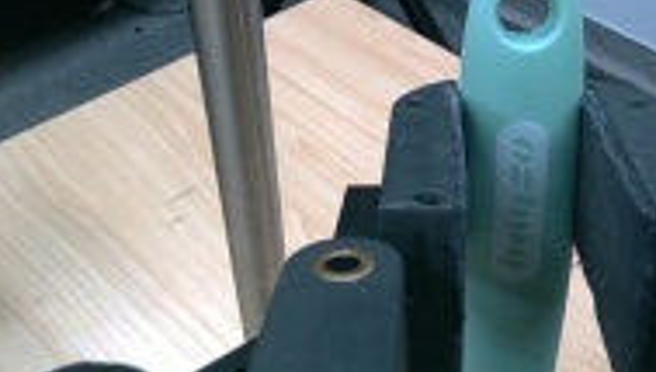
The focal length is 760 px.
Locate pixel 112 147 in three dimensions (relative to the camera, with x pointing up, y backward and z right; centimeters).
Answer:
(3.3, -63.5, -16.7)

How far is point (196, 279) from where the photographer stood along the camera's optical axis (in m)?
0.535

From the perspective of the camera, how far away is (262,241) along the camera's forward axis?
25.6 centimetres

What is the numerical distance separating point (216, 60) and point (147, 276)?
358 millimetres

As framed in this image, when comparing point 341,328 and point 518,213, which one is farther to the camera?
point 518,213

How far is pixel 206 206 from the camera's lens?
58.4 centimetres

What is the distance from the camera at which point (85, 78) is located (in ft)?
5.697

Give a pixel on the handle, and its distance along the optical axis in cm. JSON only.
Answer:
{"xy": [518, 186], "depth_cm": 10.3}

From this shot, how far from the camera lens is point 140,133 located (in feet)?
2.116

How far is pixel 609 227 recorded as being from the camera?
0.086 meters

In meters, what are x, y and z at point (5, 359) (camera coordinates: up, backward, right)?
(-0.101, -0.502, -0.188)

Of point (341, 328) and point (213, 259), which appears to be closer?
point (341, 328)

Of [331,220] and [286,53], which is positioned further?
[286,53]

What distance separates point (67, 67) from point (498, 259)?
1779mm

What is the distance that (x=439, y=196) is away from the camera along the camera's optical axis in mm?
77

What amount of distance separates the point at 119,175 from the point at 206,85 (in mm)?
416

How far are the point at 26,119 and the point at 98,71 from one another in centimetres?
19.0

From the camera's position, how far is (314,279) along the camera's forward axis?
0.230 feet
